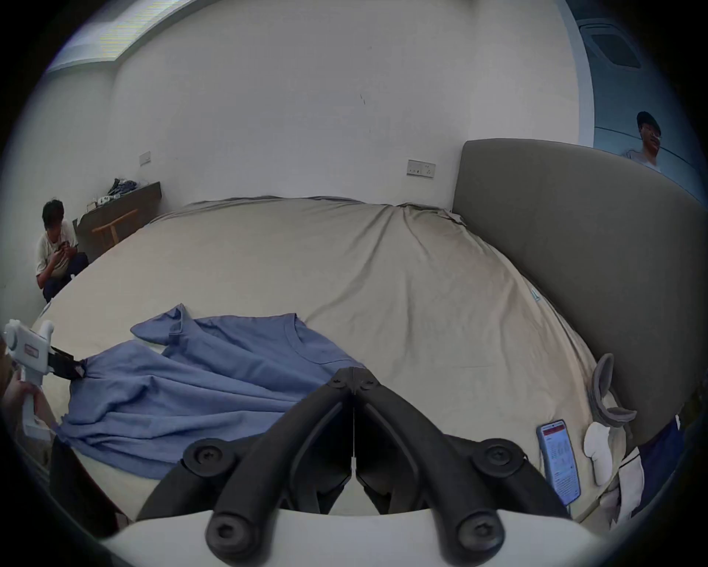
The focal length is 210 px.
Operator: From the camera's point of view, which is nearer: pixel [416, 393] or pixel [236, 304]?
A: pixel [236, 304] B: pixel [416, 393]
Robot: B
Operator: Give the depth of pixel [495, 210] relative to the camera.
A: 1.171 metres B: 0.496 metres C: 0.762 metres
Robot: C
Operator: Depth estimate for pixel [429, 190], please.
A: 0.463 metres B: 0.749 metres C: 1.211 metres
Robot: C
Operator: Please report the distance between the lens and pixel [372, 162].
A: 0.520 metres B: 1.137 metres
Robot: B
